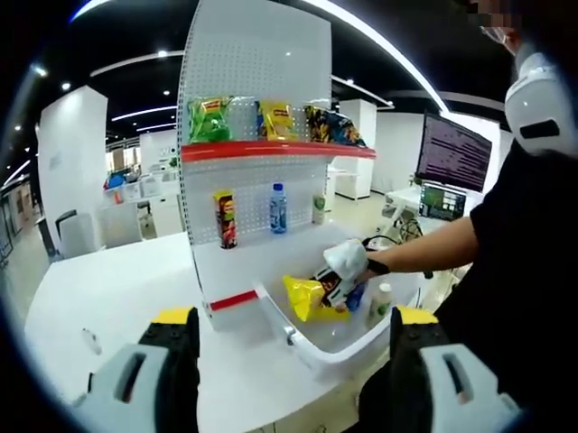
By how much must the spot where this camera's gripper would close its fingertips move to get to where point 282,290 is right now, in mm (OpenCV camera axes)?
(-34, 152, 391)

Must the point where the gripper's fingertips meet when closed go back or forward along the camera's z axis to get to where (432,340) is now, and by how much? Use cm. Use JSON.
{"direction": "back", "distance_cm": 6.9}

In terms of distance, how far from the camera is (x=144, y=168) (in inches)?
185.98

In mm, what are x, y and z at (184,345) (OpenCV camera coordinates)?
(-50, 57, 61)

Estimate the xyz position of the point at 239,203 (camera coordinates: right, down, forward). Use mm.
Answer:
(-231, -65, 773)

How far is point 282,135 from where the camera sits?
23.59 inches

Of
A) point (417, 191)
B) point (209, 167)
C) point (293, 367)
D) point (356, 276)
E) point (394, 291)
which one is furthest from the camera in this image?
point (417, 191)

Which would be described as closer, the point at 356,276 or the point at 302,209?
the point at 356,276

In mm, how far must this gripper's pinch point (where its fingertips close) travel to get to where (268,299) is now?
281

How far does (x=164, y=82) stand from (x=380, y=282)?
4482mm

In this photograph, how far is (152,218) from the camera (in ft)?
10.014

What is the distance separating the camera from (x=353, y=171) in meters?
4.390

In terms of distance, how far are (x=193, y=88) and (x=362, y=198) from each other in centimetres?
483.4

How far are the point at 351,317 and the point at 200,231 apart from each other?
66.6 cm

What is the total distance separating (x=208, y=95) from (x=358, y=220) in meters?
3.288

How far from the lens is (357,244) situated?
34.0cm

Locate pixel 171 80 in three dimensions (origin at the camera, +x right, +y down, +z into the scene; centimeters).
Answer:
(-243.2, -271.4, 237.0)

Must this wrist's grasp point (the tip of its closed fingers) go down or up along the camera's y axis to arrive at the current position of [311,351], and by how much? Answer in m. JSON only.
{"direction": "down", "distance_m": 0.171}

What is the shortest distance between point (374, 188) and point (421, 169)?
4.954 m

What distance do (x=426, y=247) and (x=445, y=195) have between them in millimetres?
881

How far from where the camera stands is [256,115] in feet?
2.187

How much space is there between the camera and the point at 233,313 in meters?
0.492

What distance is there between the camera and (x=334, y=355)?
25.1 cm

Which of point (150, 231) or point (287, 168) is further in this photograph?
point (150, 231)

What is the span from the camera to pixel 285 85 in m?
0.684

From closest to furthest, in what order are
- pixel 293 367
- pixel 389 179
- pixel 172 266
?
pixel 293 367 < pixel 172 266 < pixel 389 179

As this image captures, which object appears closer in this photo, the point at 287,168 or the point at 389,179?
the point at 287,168
